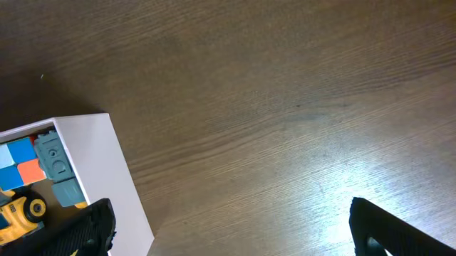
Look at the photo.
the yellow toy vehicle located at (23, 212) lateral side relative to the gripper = left
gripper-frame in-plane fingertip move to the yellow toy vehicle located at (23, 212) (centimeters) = 24 to the left, 13 down
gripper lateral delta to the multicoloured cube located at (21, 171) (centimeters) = 23 to the left
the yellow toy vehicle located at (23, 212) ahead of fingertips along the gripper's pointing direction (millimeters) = 133
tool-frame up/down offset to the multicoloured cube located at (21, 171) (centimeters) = 8 down
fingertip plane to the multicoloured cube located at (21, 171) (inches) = 5
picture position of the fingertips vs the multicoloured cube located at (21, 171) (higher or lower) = lower
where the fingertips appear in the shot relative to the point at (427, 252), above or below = above
